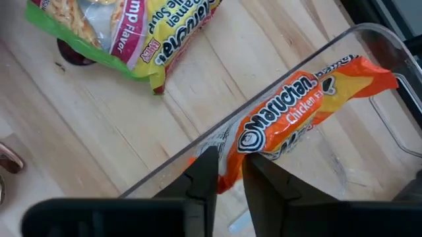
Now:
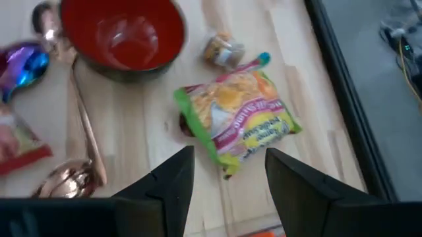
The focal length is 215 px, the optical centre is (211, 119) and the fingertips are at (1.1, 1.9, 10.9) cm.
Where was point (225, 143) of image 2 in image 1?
[129, 50]
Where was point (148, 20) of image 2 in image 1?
out of view
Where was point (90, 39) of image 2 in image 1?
out of view
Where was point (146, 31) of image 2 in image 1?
out of view
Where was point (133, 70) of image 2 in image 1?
out of view
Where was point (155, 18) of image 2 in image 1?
out of view
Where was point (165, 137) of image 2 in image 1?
[67, 80]
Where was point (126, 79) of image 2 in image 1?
out of view
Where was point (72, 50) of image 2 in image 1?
out of view
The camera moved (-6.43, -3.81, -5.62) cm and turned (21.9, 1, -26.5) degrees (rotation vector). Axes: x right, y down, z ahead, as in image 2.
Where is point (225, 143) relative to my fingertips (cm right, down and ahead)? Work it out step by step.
In image 1: (129, 50)
Lens distortion: small
Corrected for the turn = (129, 50) rotated by (-21.9, -1, 26.5) degrees = (150, 104)
Disparity in x = 150 - 225 = -75 px
Pixels from centre = 150 - 211 = -61 px
Depth = (focal length × move right - pixels from centre × move ahead) / disparity = (215 × (-6.43) - (-61) × (-5.62)) / (-75) = (-1382.45 - 342.82) / (-75) = -1725.27 / (-75) = 23.0 cm
Right of the camera = (x - centre x) × depth / focal length = (225 - 211) × 23.0 / 215 = 1.5 cm
Down from the camera = (y - centre y) × depth / focal length = (143 - 119) × 23.0 / 215 = 2.6 cm
Offset = (right, down, depth) - fingertips = (1.5, 2.6, 23.0) - (1.1, 1.9, 10.9) = (0.4, 0.7, 12.1) cm
Would the fingertips close on that exact spot? no
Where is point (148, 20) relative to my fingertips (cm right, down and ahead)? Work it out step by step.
In image 1: out of view, so can't triangulate
Depth ≈ 24.5 cm
Right of the camera = (x - centre x) × depth / focal length = (148 - 211) × 24.5 / 215 = -7.2 cm
Down from the camera = (y - centre y) × depth / focal length = (20 - 119) × 24.5 / 215 = -11.3 cm
Offset = (right, down, depth) - fingertips = (-7.2, -11.3, 24.5) - (1.1, 1.9, 10.9) = (-8.3, -13.2, 13.6) cm
Would the fingertips close on that exact spot? no
